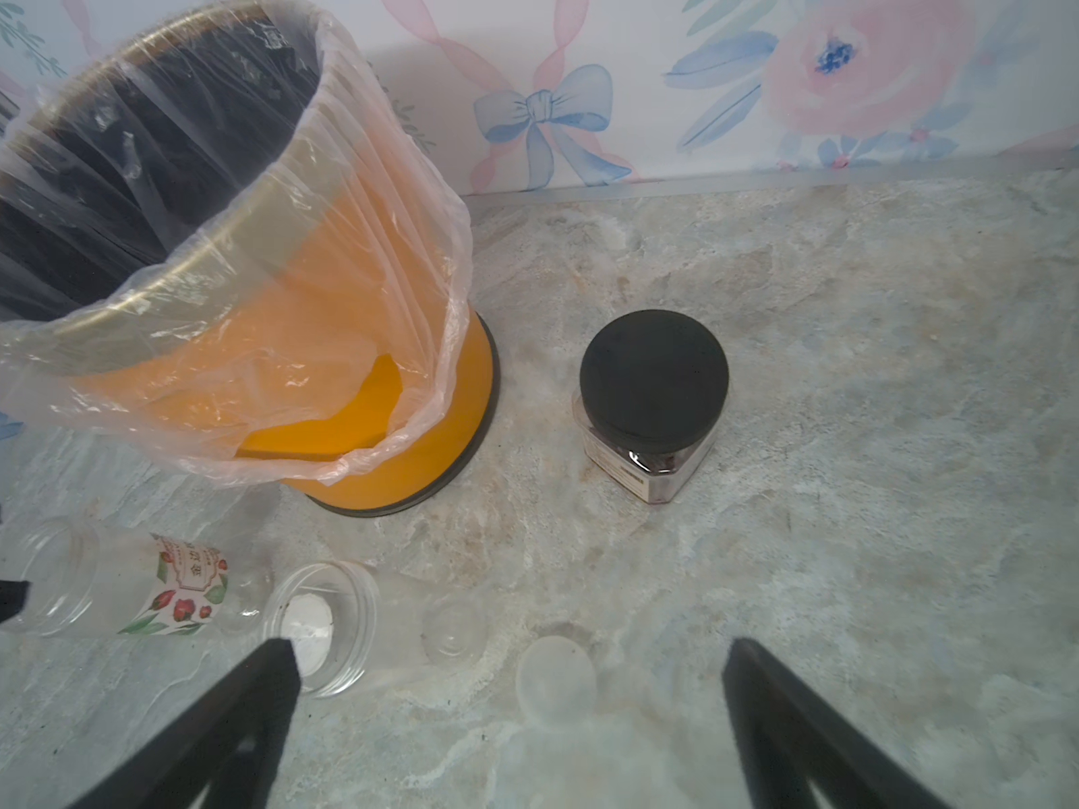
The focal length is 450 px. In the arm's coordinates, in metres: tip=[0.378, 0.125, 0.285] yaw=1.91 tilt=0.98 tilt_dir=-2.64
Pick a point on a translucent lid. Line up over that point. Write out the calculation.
Translucent lid: at (556, 677)
Where the gripper would land: (607, 667)
Offset right in the picture ≈ -0.038 m
Offset up in the picture ≈ -0.007 m
Picture right, in the arm's axes = (cos(yaw), sin(yaw)) = (cos(1.91), sin(1.91)) = (-0.333, 0.943)
Picture up, in the arm's axes = (-sin(yaw), cos(yaw)) = (-0.943, -0.333)
Move = offset right * picture right + offset up * picture up = -0.038 * (-0.333, 0.943) + (-0.007) * (-0.943, -0.333) = (0.019, -0.034) m
Goal = tip + move = (0.378, 0.125) + (0.019, -0.034) = (0.397, 0.091) m
Length of the move = sqrt(0.019^2 + (-0.034)^2) = 0.039 m
Lined up to begin with (within 0.02 m)? 0.039 >= 0.02, so no
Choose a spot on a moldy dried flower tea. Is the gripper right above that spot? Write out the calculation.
Moldy dried flower tea: at (660, 459)
Where the gripper would land: (607, 667)
Offset right in the picture ≈ 0.048 m
Offset up in the picture ≈ 0.102 m
Picture right, in the arm's axes = (cos(yaw), sin(yaw)) = (cos(1.91), sin(1.91)) = (-0.333, 0.943)
Picture up, in the arm's axes = (-sin(yaw), cos(yaw)) = (-0.943, -0.333)
Move = offset right * picture right + offset up * picture up = 0.048 * (-0.333, 0.943) + 0.102 * (-0.943, -0.333) = (-0.112, 0.011) m
Goal = tip + move = (0.378, 0.125) + (-0.112, 0.011) = (0.266, 0.136) m
Length of the move = sqrt((-0.112)^2 + 0.011^2) = 0.113 m
Lined up (within 0.02 m)? 0.113 >= 0.02, so no
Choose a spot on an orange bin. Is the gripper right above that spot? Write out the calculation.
Orange bin: at (353, 335)
Where the gripper would land: (607, 667)
Offset right in the picture ≈ -0.107 m
Offset up in the picture ≈ 0.144 m
Picture right, in the arm's axes = (cos(yaw), sin(yaw)) = (cos(1.91), sin(1.91)) = (-0.333, 0.943)
Picture up, in the arm's axes = (-sin(yaw), cos(yaw)) = (-0.943, -0.333)
Move = offset right * picture right + offset up * picture up = -0.107 * (-0.333, 0.943) + 0.144 * (-0.943, -0.333) = (-0.100, -0.149) m
Goal = tip + move = (0.378, 0.125) + (-0.100, -0.149) = (0.278, -0.024) m
Length of the move = sqrt((-0.100)^2 + (-0.149)^2) = 0.179 m
Lined up (within 0.02 m)? 0.179 >= 0.02, so no
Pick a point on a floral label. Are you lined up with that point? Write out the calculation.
Floral label: at (183, 595)
Where the gripper would land: (607, 667)
Offset right in the picture ≈ -0.298 m
Offset up in the picture ≈ 0.041 m
Picture right, in the arm's axes = (cos(yaw), sin(yaw)) = (cos(1.91), sin(1.91)) = (-0.333, 0.943)
Picture up, in the arm's axes = (-sin(yaw), cos(yaw)) = (-0.943, -0.333)
Move = offset right * picture right + offset up * picture up = -0.298 * (-0.333, 0.943) + 0.041 * (-0.943, -0.333) = (0.061, -0.295) m
Goal = tip + move = (0.378, 0.125) + (0.061, -0.295) = (0.439, -0.170) m
Length of the move = sqrt(0.061^2 + (-0.295)^2) = 0.301 m
Lined up (within 0.02 m)? 0.301 >= 0.02, so no
